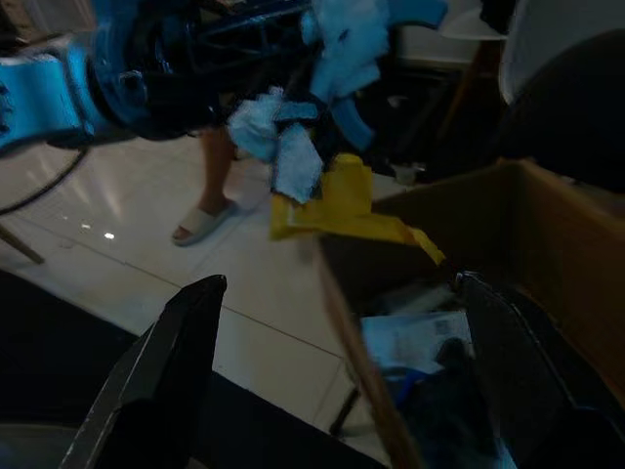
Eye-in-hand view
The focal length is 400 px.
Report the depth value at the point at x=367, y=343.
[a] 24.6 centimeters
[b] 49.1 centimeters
b
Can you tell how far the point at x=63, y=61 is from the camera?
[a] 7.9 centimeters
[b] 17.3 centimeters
b
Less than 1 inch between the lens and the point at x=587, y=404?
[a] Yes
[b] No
b
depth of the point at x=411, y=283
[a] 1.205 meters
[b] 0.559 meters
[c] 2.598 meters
b
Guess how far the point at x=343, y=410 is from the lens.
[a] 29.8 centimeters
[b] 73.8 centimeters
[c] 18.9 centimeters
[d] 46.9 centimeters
b
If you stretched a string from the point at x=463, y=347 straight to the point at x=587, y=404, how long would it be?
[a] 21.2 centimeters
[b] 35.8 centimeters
b
